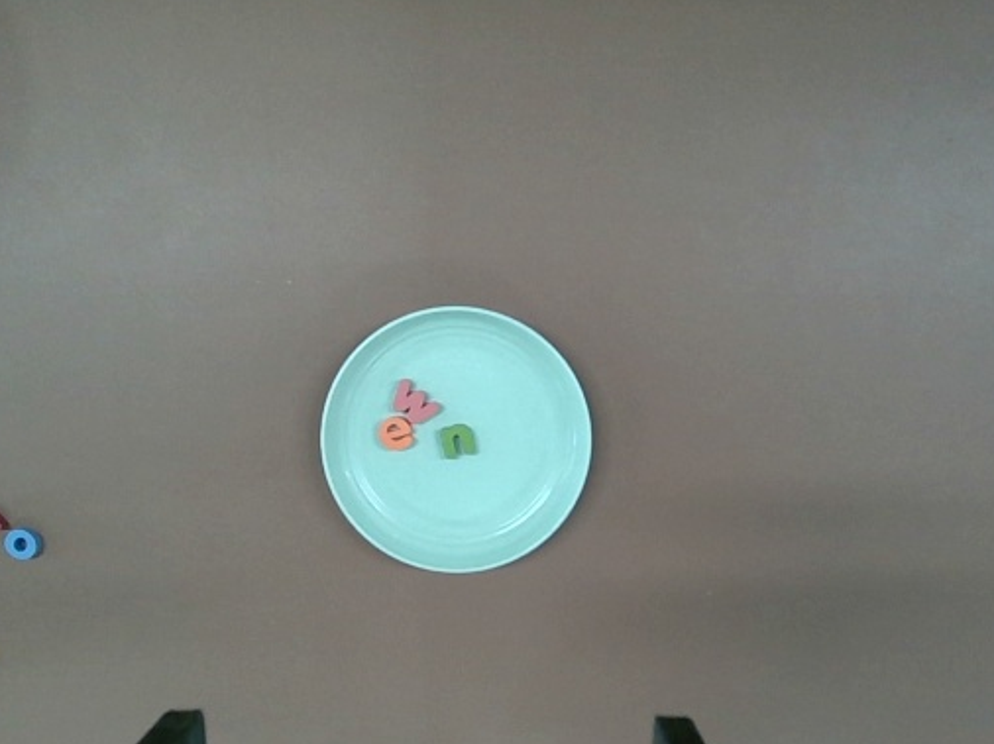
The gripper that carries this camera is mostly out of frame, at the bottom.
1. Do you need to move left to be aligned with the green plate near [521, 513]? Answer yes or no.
No
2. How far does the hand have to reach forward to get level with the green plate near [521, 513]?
16.5 in
